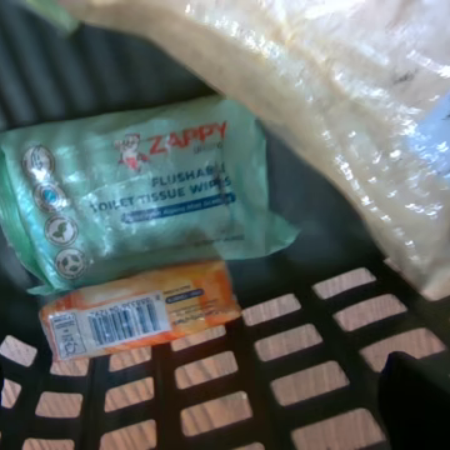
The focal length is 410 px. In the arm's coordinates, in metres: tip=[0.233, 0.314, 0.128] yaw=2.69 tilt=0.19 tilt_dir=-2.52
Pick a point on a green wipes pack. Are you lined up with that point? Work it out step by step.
Green wipes pack: at (136, 188)
Where the gripper would land: (166, 245)
Offset right in the picture ≈ -0.013 m
Offset up in the picture ≈ 0.026 m
Picture right, in the arm's axes = (cos(yaw), sin(yaw)) = (cos(2.69), sin(2.69)) = (-0.900, 0.436)
Picture up, in the arm's axes = (-sin(yaw), cos(yaw)) = (-0.436, -0.900)
Move = offset right × picture right + offset up × picture up = -0.013 × (-0.900, 0.436) + 0.026 × (-0.436, -0.900) = (0.000, -0.029) m
Goal = tip + move = (0.233, 0.314) + (0.000, -0.029) = (0.233, 0.285) m
Length of the move = √(0.000² + (-0.029)²) = 0.029 m
Lined up (within 0.02 m)? 0.029 ≥ 0.02, so no
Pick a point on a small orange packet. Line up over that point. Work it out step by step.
Small orange packet: at (138, 314)
Where the gripper would land: (166, 245)
Offset right in the picture ≈ -0.012 m
Offset up in the picture ≈ -0.017 m
Picture right, in the arm's axes = (cos(yaw), sin(yaw)) = (cos(2.69), sin(2.69)) = (-0.900, 0.436)
Picture up, in the arm's axes = (-sin(yaw), cos(yaw)) = (-0.436, -0.900)
Move = offset right × picture right + offset up × picture up = -0.012 × (-0.900, 0.436) + (-0.017) × (-0.436, -0.900) = (0.018, 0.010) m
Goal = tip + move = (0.233, 0.314) + (0.018, 0.010) = (0.251, 0.324) m
Length of the move = √(0.018² + 0.010²) = 0.021 m
Lined up to begin with (within 0.02 m)? 0.021 ≥ 0.02, so no
